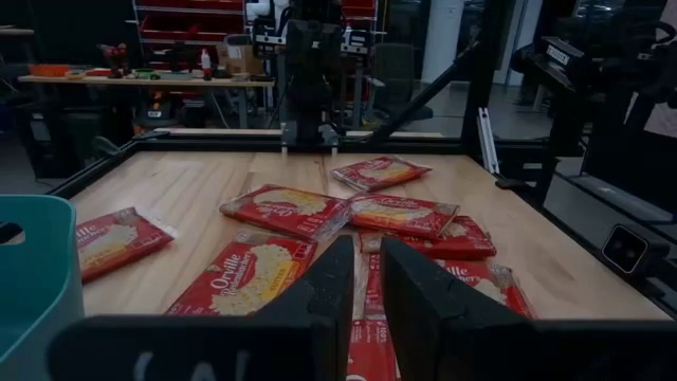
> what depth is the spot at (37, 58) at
approximately 10.3 feet
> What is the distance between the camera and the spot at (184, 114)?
approximately 9.2 feet
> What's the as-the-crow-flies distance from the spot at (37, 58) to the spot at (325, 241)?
approximately 13.4 feet
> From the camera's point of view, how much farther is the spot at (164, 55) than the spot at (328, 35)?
approximately 8.3 feet
